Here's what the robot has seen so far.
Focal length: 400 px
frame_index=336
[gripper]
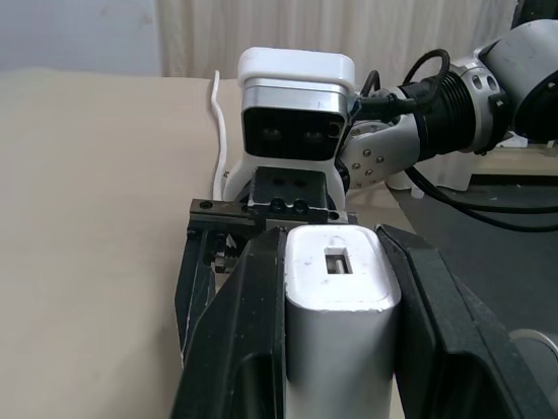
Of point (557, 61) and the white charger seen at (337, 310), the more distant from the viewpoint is point (557, 61).
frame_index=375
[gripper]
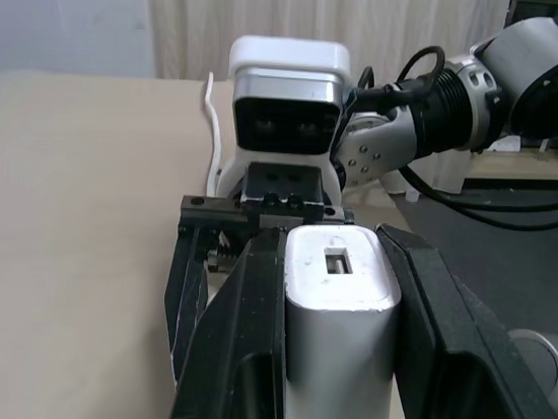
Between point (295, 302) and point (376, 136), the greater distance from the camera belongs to point (376, 136).
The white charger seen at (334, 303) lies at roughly 7 cm from the camera.
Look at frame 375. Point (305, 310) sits 7 cm from the camera.
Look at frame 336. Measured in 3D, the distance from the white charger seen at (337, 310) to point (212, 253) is 11 cm.
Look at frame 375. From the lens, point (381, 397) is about 8 cm away.
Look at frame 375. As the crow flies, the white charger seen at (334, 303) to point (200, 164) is 31 cm.
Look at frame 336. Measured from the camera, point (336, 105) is 16 cm away.
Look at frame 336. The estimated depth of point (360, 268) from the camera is 8 cm.
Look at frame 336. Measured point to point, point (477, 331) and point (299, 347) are 3 cm apart.
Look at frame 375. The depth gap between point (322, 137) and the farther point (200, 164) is 20 cm.
